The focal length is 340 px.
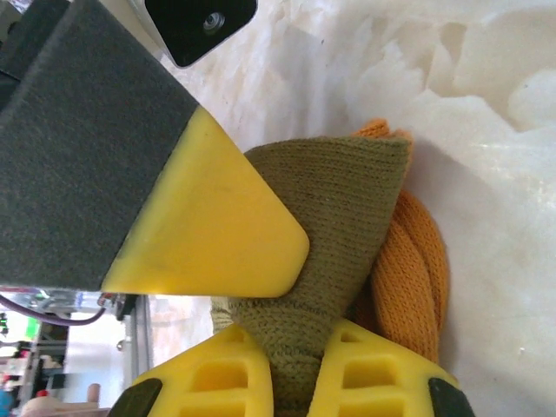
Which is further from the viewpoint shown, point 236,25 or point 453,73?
point 236,25

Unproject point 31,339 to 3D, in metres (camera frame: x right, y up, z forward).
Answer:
(-1.666, -0.858, 2.284)

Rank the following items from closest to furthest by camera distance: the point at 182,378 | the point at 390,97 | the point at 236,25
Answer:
the point at 182,378 < the point at 390,97 < the point at 236,25

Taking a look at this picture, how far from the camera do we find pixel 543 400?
69mm

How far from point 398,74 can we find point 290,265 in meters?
0.08

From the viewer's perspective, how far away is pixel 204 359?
0.225 feet

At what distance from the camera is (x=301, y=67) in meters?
0.17

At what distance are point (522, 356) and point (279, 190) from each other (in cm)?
6.6

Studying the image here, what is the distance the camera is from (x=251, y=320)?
7.8cm

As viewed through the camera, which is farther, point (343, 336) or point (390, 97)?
point (390, 97)

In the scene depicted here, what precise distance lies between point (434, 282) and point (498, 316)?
16 millimetres

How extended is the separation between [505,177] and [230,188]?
0.223 feet

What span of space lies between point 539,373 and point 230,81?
24.3cm

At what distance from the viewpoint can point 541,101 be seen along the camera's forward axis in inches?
3.14

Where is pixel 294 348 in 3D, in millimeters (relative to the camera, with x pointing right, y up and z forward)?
(4, -29, 73)

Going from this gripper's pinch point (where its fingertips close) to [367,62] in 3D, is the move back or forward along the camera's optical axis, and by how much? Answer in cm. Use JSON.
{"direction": "forward", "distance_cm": 4.0}

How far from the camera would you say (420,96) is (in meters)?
0.11

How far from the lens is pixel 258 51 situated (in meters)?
0.22

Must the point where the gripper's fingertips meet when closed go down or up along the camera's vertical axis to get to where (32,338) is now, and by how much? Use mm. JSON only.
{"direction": "down", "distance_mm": 816}

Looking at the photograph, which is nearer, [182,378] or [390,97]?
[182,378]

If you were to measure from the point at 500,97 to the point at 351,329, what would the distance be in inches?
2.78

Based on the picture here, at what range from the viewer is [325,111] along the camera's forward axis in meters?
0.15

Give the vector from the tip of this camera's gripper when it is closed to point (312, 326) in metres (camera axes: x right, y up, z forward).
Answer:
(0.007, 0.010, -0.018)

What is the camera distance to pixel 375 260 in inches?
3.70

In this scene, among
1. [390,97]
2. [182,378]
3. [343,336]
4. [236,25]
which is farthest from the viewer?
[236,25]

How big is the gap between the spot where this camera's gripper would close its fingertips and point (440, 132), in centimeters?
7.6

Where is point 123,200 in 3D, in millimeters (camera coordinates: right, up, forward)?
(-24, 2, 54)
